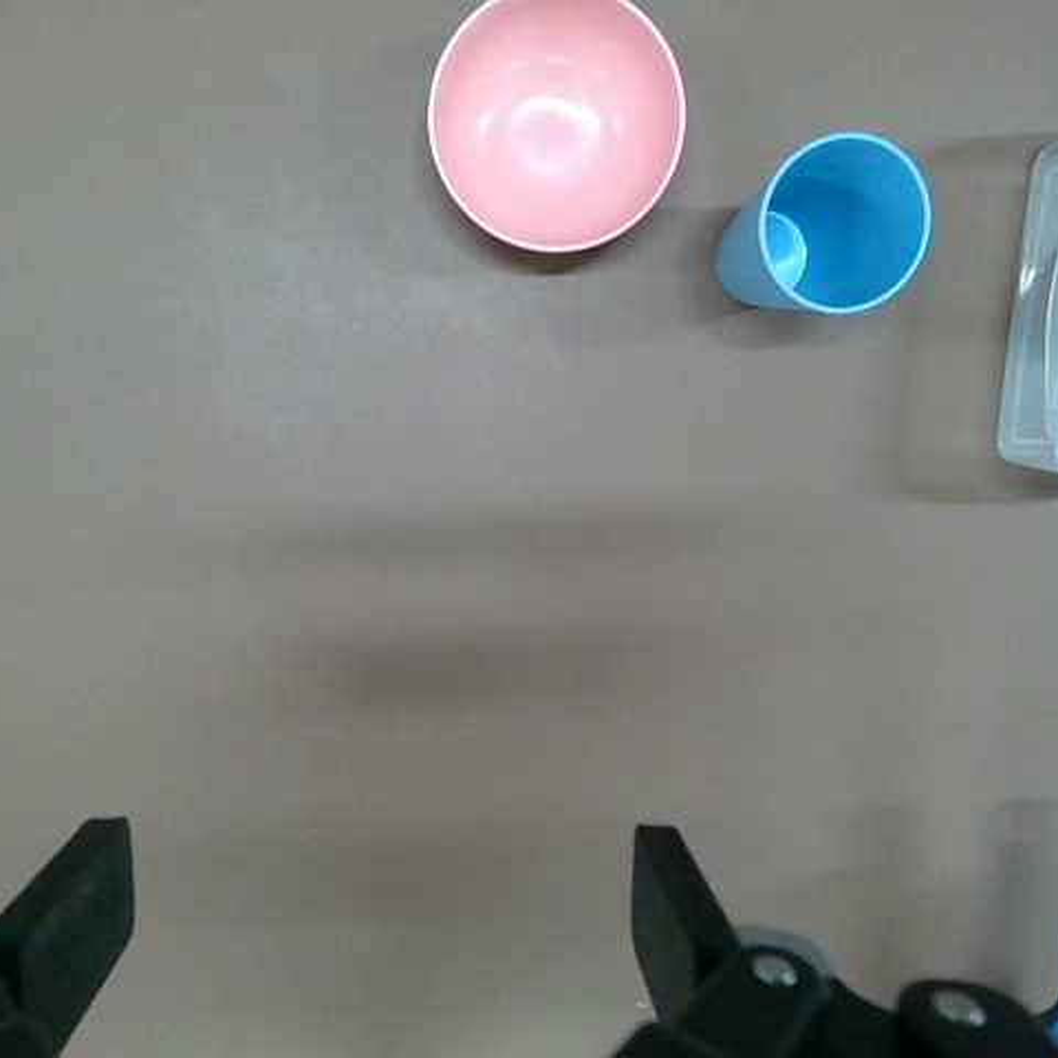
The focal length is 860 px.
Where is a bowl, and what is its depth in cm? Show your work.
Location: (556, 115)
Endpoints: (428, 126), (684, 126)
Apparent span = 684 - 428 = 256 px
Real span ≈ 13.5 cm
Distance from the camera = focal length · real span / apparent span = 860 · 13.5 / 256 = 45.4 cm
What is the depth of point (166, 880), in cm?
56.6
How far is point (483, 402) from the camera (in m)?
0.518
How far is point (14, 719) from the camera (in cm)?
54.6
